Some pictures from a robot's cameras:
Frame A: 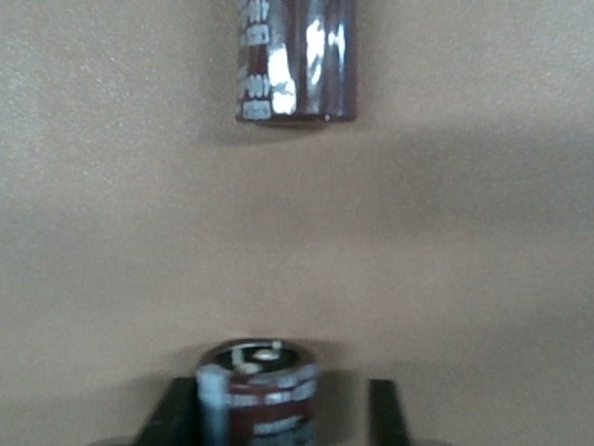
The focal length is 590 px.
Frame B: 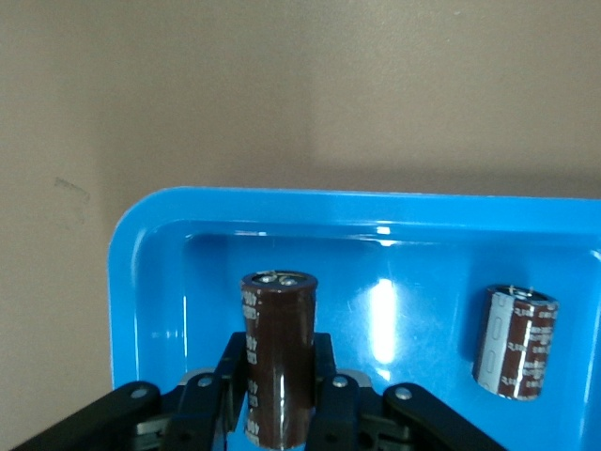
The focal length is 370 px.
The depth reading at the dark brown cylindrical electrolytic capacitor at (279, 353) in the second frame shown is 12.6 cm.
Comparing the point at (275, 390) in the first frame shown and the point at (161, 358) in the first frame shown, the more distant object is the point at (161, 358) in the first frame shown.
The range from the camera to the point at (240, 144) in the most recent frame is 18.0 cm.
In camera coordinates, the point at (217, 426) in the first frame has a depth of 14.3 cm.
